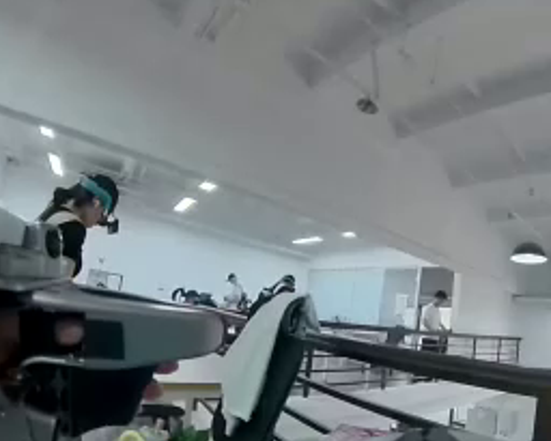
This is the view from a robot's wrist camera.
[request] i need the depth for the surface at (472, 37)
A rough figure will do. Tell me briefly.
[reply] Measured from the camera, the surface at (472, 37) is 8 feet away.
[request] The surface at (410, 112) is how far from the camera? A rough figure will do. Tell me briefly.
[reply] Seen from the camera, the surface at (410, 112) lies at a depth of 13 feet.
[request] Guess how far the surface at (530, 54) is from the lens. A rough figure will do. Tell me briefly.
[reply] The estimated depth of the surface at (530, 54) from the camera is 8 feet.
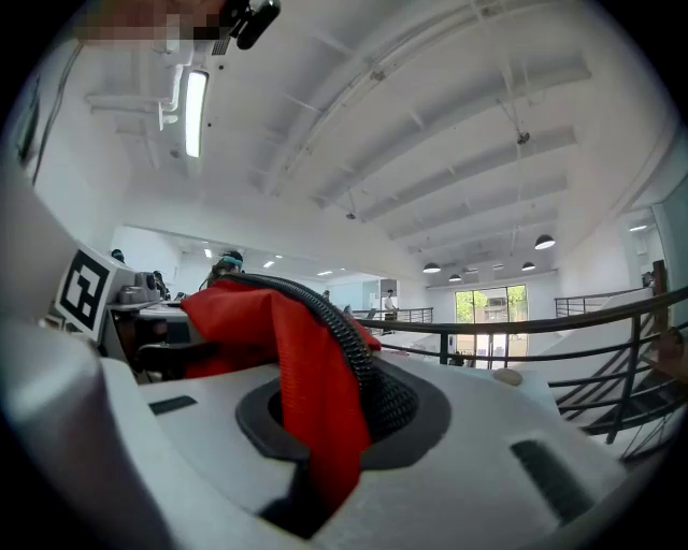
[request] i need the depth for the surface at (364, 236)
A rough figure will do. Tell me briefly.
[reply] Measured from the camera, the surface at (364, 236) is 17 feet away.
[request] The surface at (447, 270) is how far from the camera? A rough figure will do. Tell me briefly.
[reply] Seen from the camera, the surface at (447, 270) lies at a depth of 23 feet.
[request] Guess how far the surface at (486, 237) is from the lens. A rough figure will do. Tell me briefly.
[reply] The estimated depth of the surface at (486, 237) from the camera is 15 feet.
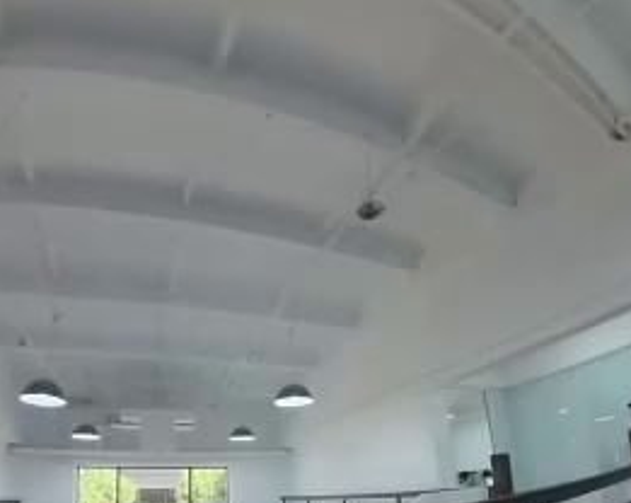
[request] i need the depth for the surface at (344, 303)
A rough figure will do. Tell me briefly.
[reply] Measured from the camera, the surface at (344, 303) is 18 feet away.
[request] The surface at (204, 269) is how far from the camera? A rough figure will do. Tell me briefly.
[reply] Seen from the camera, the surface at (204, 269) lies at a depth of 15 feet.
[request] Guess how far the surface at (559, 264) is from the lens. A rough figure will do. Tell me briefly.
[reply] The estimated depth of the surface at (559, 264) from the camera is 10 feet.
